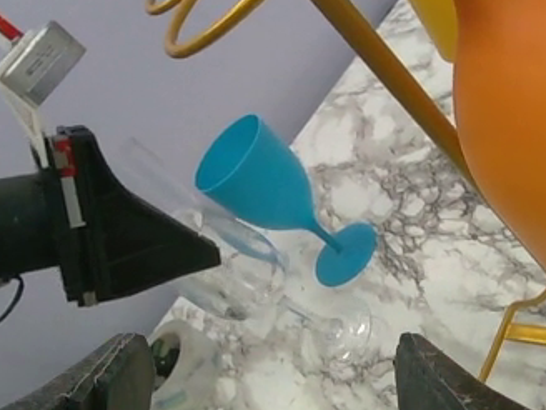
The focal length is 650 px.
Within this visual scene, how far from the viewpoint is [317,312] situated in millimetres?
626

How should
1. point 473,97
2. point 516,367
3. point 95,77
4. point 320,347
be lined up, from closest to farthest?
point 473,97
point 516,367
point 320,347
point 95,77

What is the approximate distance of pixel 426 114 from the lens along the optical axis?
25.3 centimetres

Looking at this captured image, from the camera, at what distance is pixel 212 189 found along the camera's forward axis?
0.55 metres

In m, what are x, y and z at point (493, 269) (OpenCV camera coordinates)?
(0.174, 0.050, 0.505)

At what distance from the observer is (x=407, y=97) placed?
0.25 metres

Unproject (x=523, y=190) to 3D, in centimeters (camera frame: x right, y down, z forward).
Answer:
(7.9, -0.4, 20.3)

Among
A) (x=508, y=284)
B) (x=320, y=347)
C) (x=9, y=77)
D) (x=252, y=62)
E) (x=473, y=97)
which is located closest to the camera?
(x=473, y=97)

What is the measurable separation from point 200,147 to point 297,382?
15.43 inches

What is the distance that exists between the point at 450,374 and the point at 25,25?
75.1cm

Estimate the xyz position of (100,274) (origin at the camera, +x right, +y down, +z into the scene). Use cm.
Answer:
(-10.1, 4.1, 38.3)

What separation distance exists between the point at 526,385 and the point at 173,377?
0.36 meters

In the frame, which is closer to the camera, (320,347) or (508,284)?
(508,284)

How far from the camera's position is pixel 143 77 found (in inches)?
32.59

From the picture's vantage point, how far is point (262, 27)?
89.4 cm

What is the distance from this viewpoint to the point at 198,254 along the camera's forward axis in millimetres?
423

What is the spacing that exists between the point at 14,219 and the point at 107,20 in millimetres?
496

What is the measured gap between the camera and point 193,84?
2.819 ft

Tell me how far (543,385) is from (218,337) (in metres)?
0.39

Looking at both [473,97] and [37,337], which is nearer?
[473,97]

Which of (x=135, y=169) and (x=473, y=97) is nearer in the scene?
(x=473, y=97)

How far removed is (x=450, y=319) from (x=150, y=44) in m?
0.52

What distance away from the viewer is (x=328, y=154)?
0.80 meters
